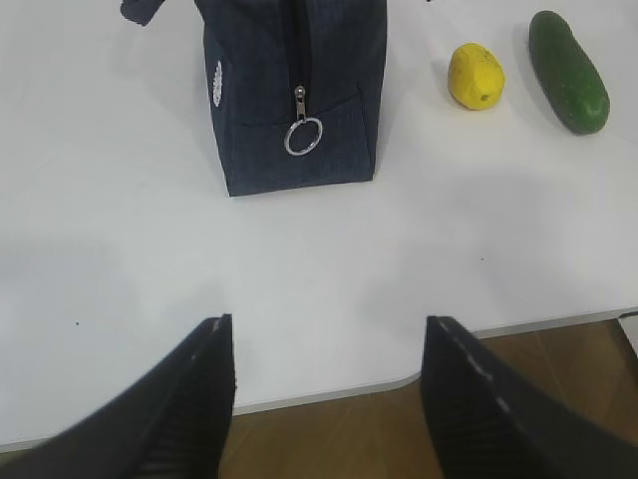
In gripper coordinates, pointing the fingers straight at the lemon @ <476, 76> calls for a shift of 0.144 m right and 0.035 m up.
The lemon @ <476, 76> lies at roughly 0.466 m from the camera.
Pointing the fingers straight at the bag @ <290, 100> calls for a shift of 0.025 m left and 0.028 m up.
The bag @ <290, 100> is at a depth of 0.360 m.
